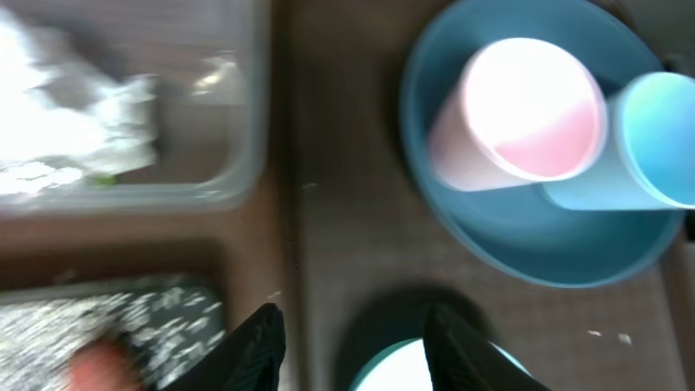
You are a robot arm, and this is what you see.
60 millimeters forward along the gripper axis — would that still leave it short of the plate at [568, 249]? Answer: Yes.
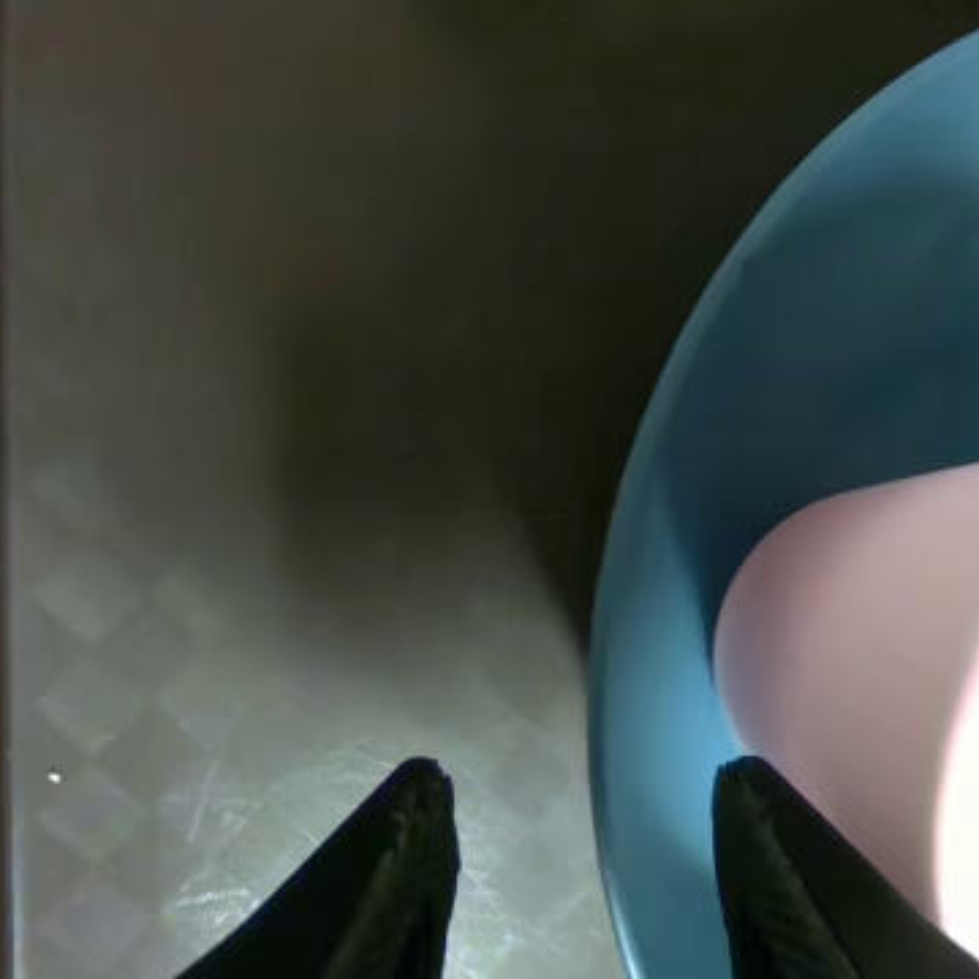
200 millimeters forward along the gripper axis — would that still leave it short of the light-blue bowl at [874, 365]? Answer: No.
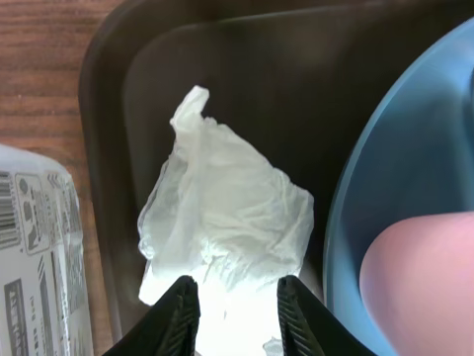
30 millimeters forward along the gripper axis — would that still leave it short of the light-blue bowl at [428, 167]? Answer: Yes.
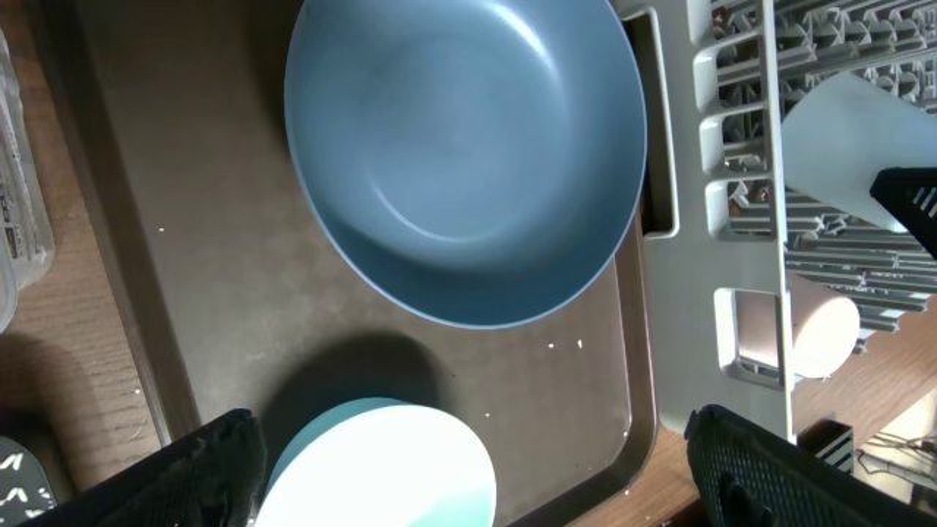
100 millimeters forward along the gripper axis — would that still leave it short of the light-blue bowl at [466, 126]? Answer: Yes.
